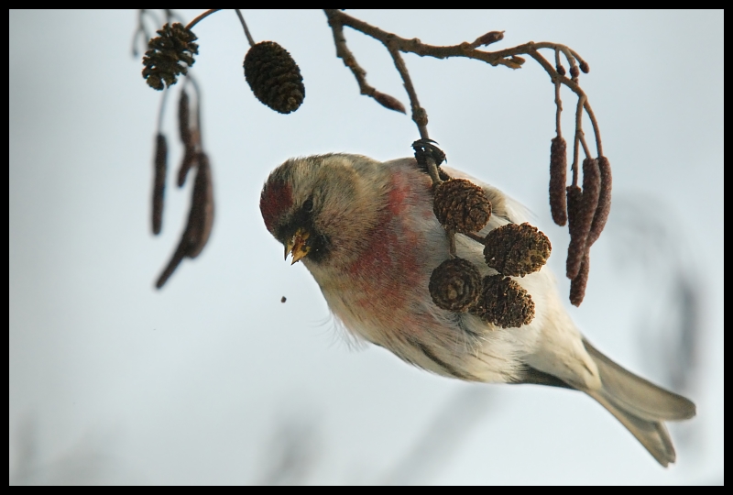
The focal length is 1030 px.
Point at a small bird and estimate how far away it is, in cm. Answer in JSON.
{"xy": [396, 301], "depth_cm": 27.3}
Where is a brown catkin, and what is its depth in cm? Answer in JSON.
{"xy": [194, 221], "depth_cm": 23.2}
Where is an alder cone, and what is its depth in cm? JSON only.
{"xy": [274, 77], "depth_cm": 21.6}
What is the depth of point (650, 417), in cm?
32.9
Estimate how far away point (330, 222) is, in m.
0.27
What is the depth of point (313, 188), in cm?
27.2
